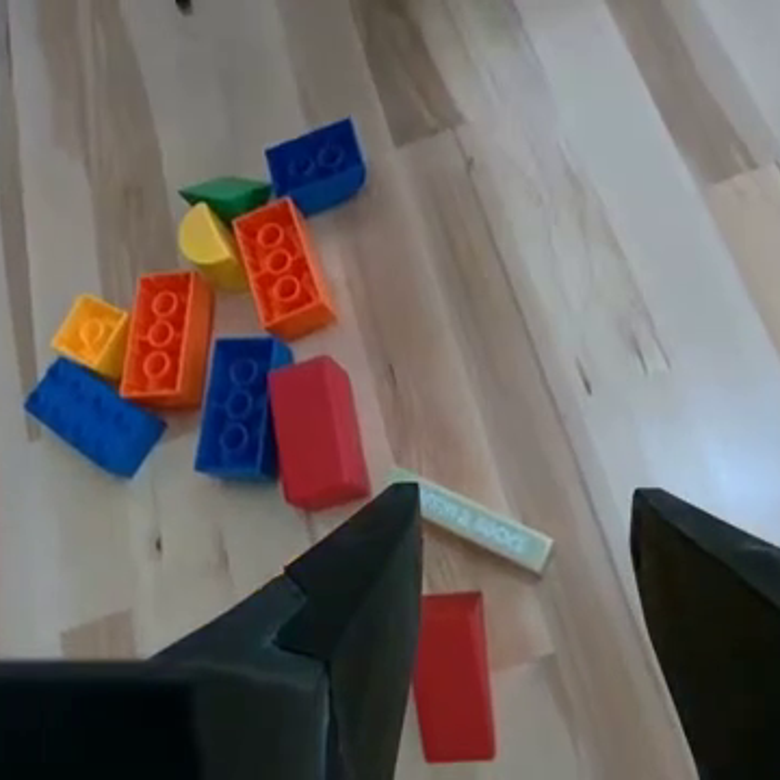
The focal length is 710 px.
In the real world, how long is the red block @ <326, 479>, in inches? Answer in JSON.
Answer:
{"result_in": 2.5}
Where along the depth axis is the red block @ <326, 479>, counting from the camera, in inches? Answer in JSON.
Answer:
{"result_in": 11.6}
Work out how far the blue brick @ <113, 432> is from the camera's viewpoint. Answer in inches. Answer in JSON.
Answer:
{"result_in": 13.0}
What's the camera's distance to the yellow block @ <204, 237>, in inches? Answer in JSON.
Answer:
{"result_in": 13.5}
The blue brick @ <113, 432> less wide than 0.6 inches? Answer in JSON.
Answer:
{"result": false}
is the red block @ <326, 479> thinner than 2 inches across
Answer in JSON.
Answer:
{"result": true}
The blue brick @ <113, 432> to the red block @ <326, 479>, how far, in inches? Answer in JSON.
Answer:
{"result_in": 4.5}
